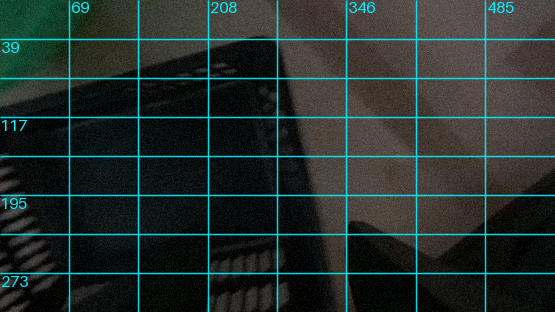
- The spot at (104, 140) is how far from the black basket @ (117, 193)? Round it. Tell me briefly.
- The black basket @ (117, 193) and the spot at (104, 140) are 3cm apart.
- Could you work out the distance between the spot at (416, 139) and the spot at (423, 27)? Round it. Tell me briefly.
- Measured point to point, the spot at (416, 139) and the spot at (423, 27) are 6cm apart.
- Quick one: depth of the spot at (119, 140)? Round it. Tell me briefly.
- The depth of the spot at (119, 140) is 22cm.
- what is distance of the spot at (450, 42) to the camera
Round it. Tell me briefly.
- Measured from the camera, the spot at (450, 42) is 21cm away.
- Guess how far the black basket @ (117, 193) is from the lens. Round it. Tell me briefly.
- The black basket @ (117, 193) has a depth from the camera of 23cm.
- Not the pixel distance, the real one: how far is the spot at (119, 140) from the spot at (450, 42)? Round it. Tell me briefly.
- A string stretched from the spot at (119, 140) to the spot at (450, 42) would measure 18cm.
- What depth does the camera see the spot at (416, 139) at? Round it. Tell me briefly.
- Looking through the camera, the spot at (416, 139) is about 23cm away.
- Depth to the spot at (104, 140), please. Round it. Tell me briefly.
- The spot at (104, 140) appears at a camera distance of 22cm.
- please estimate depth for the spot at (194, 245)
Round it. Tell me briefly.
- From the lens, the spot at (194, 245) is about 9cm away.
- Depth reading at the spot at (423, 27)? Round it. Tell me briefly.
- The camera sees the spot at (423, 27) at a depth of 21cm.
